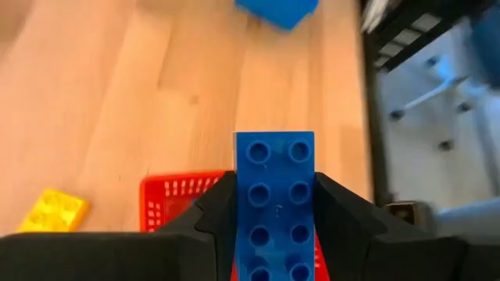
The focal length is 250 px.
Question: If you ran a tape measure from the lens to each object, which of the yellow brick at <51, 211> or the blue brick at <275, 206> would give the larger reading?
Answer: The yellow brick.

Question: Which fits the blank to make this false, closer to or farther from: 'the blue brick at <275, 206> is ___ the camera than the yellow brick at <51, 211>'?
Answer: Farther from.

Question: To reach the yellow brick at <51, 211> starting at the blue brick at <275, 206>, which would be the wrong way to move in the image, right or left?
Answer: Right.

Question: If image x increased to the left instead, would the x of the blue brick at <275, 206> minus the x of the yellow brick at <51, 211> be negative or positive?
Answer: Negative.

